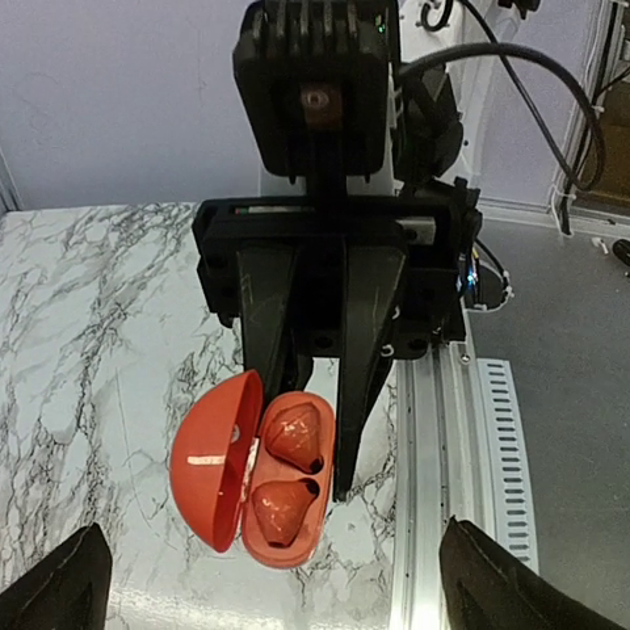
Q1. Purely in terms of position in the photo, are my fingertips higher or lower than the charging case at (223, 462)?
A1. Lower.

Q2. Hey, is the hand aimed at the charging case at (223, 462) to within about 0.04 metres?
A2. Yes.

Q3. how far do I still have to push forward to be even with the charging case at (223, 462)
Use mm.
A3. 13 millimetres forward.

